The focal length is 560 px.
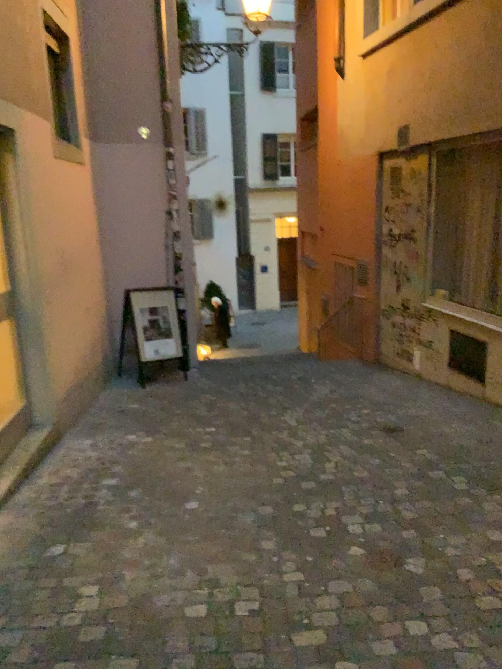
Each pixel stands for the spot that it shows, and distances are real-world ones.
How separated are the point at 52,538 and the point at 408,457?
2345 millimetres

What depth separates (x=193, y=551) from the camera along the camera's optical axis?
275 centimetres

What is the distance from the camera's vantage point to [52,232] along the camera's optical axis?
4.52 metres

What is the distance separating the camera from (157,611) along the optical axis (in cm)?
227

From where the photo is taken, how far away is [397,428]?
451cm

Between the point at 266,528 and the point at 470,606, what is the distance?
43.5 inches

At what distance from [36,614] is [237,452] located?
209 cm

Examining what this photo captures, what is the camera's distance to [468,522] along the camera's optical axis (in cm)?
288

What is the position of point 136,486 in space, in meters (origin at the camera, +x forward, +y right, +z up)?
(3.62, -0.74, -1.03)

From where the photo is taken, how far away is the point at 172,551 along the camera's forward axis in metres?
2.76

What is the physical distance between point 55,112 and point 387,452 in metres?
3.85

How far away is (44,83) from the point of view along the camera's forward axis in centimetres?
449

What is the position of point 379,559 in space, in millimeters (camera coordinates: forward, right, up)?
(2582, 599, -1076)

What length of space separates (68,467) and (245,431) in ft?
4.78

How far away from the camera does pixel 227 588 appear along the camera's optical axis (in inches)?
95.4

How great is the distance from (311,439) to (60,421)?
205 cm

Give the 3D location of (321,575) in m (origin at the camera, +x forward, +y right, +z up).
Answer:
(2.49, 0.32, -1.11)

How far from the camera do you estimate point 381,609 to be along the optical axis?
2.22 metres
